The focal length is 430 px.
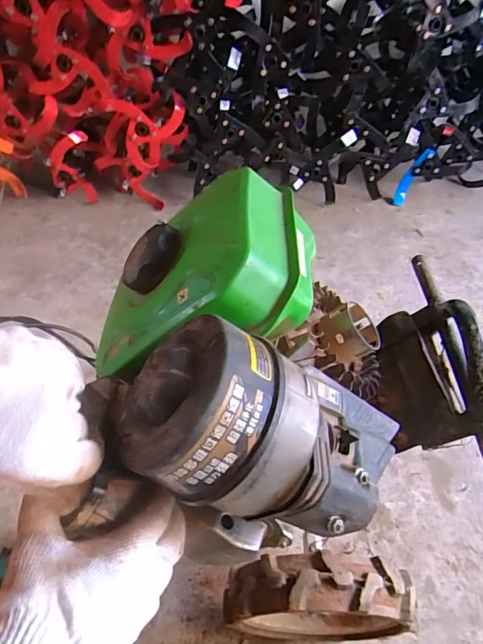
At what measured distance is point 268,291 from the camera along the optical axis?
38.6 centimetres

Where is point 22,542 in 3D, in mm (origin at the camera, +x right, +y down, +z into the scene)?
(-158, 159, 307)

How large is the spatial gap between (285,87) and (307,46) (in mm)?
167

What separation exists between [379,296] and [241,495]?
125.2 cm

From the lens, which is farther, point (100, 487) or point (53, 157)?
point (53, 157)

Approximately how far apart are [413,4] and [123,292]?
5.063ft

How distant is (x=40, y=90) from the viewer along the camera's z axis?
1.360 metres

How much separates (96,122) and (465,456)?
1.709m

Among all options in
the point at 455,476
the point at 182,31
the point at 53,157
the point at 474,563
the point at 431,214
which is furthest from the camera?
the point at 431,214

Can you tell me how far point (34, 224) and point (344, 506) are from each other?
1.751 metres

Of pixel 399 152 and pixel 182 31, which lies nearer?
pixel 182 31

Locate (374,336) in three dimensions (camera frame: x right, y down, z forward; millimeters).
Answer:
(173, 19, 552)

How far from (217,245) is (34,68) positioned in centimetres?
134.8

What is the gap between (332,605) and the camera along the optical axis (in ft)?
2.017

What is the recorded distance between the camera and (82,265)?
62.96 inches

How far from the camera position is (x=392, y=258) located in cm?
155.3

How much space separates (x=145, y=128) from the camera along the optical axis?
4.735ft

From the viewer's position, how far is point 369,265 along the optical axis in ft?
5.011

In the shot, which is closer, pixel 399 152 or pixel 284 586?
pixel 284 586

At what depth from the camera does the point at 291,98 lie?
1.485 metres

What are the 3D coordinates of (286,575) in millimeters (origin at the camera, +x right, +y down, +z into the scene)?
(68, 384, 644)

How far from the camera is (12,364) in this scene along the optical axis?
0.268 m

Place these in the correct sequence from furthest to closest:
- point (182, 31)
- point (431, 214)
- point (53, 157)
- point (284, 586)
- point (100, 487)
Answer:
point (431, 214), point (53, 157), point (182, 31), point (284, 586), point (100, 487)
